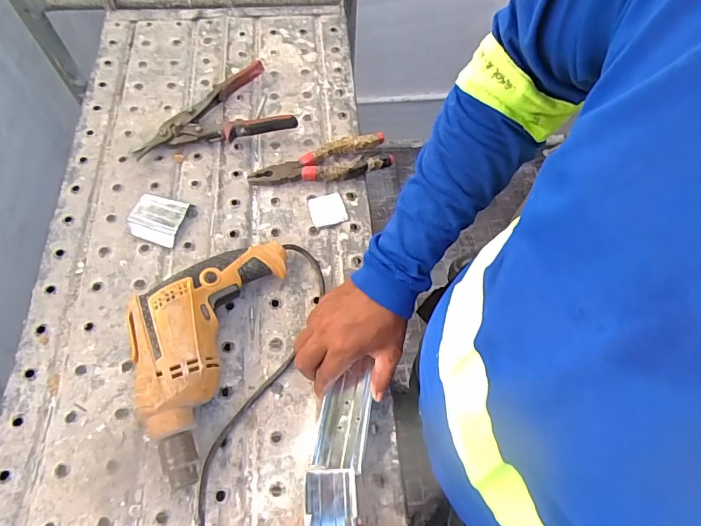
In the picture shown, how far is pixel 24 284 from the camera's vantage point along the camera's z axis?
0.980 m

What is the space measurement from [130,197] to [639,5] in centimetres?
57.3

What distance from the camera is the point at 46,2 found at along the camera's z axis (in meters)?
0.786

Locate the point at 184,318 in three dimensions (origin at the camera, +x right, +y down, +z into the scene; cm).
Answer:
(-16.8, 5.6, 45.1)

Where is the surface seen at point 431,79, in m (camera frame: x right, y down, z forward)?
(0.270, -0.609, 1.475)

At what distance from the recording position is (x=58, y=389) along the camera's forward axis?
477 mm

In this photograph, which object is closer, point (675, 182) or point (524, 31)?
point (675, 182)

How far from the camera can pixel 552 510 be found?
0.232m

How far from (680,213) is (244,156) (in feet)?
1.836

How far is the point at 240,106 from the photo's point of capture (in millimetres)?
680

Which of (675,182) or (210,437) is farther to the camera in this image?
(210,437)

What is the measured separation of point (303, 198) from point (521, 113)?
0.316 m

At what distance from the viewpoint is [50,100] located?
1037 millimetres

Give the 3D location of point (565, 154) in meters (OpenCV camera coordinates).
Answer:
(0.109, -0.055, 0.225)

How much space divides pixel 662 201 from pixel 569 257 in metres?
0.054

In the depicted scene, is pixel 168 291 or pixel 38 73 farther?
pixel 38 73

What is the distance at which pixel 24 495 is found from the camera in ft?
1.412

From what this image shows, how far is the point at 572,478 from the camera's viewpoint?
0.216 metres

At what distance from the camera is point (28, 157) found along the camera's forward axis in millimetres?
963

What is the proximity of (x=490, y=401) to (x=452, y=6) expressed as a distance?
4.321ft

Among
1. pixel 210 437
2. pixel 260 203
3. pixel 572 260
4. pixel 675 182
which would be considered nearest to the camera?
pixel 675 182

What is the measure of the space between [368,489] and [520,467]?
0.784ft

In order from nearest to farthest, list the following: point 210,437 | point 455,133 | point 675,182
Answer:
point 675,182
point 455,133
point 210,437
